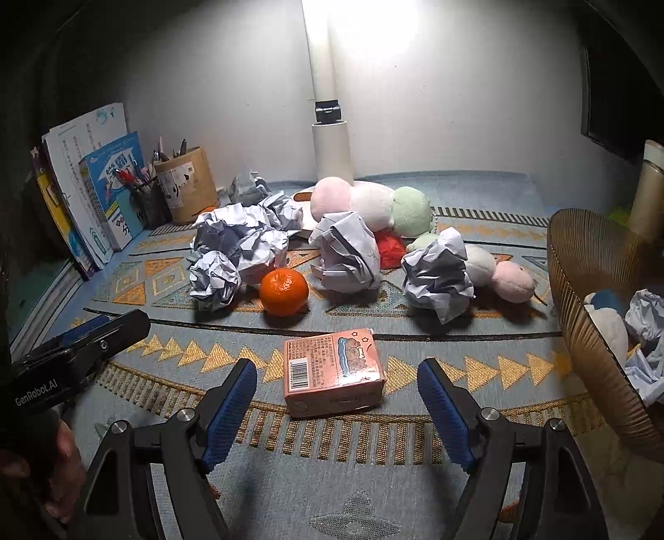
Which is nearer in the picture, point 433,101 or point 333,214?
point 333,214

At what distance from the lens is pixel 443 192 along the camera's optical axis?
0.346 meters

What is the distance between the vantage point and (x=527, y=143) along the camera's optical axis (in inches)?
10.81

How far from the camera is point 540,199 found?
30.3 cm

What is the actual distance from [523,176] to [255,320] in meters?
0.458

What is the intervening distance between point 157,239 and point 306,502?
444 mm

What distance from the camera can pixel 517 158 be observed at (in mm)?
298

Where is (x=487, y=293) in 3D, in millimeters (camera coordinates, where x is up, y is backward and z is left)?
(1, -196, -132)

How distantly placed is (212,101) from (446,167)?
409 millimetres

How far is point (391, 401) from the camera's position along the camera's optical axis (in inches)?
5.62

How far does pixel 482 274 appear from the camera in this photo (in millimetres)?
172

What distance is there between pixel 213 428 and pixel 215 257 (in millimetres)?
166

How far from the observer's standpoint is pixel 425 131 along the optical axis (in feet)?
1.027

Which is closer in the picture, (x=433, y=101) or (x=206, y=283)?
(x=206, y=283)

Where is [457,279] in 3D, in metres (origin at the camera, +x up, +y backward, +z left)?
(0.010, -0.161, -0.083)

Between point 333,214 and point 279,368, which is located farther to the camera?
point 333,214

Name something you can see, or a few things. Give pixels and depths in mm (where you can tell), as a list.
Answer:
- pink carton (332, 374): 139 mm
- ribbed amber basket (581, 315)

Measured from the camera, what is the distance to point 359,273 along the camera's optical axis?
0.188 metres
